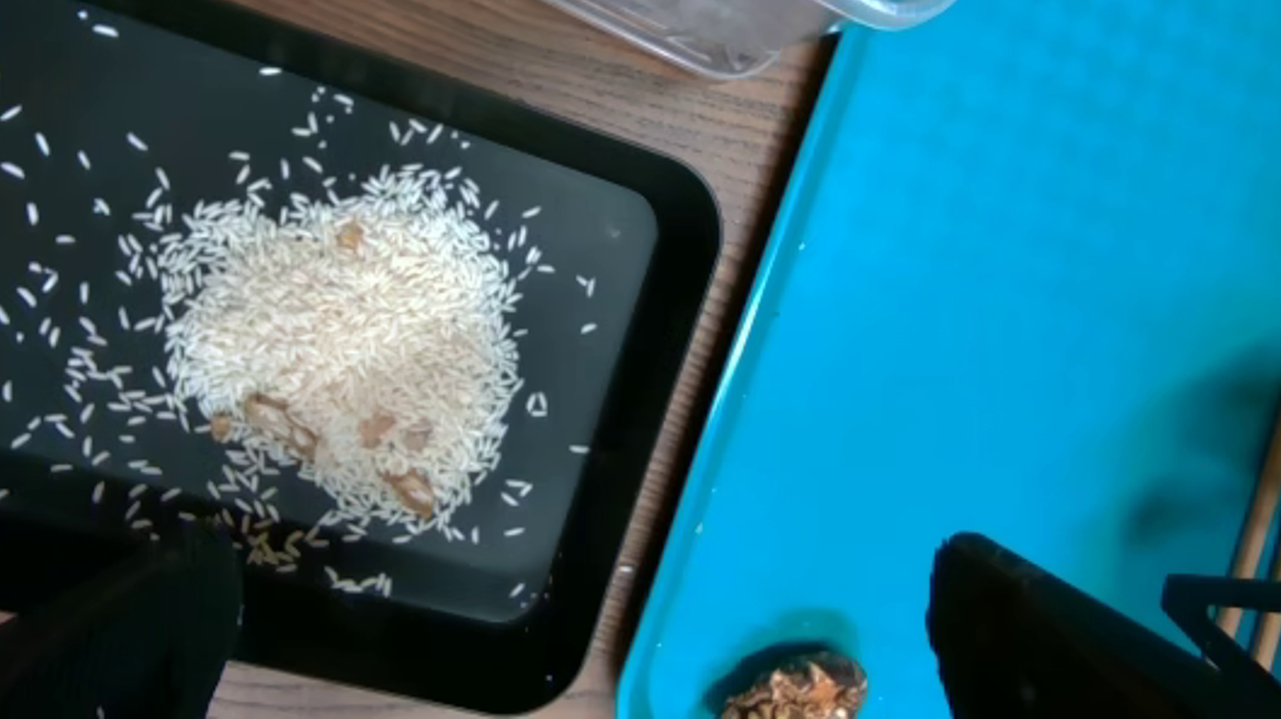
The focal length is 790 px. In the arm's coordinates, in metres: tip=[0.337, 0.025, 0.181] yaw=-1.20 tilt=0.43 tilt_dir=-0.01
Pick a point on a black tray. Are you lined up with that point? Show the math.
Black tray: at (470, 650)
Where the gripper would land: (498, 351)
Error right in the picture ≈ -0.010 m
Error up in the picture ≈ -0.106 m
Picture right, in the arm's axes = (cos(yaw), sin(yaw)) = (cos(-1.20), sin(-1.20)) = (0.362, -0.932)
Picture up, in the arm's axes = (-sin(yaw), cos(yaw)) = (0.932, 0.362)
Move = error right × picture right + error up × picture up = -0.010 × (0.362, -0.932) + (-0.106) × (0.932, 0.362) = (-0.102, -0.029) m
New position = tip + move = (0.337, 0.025) + (-0.102, -0.029) = (0.235, -0.004) m
Length of the move = √((-0.102)² + (-0.029)²) = 0.106 m
Lined up (within 0.02 m)? 0.106 ≥ 0.02, so no
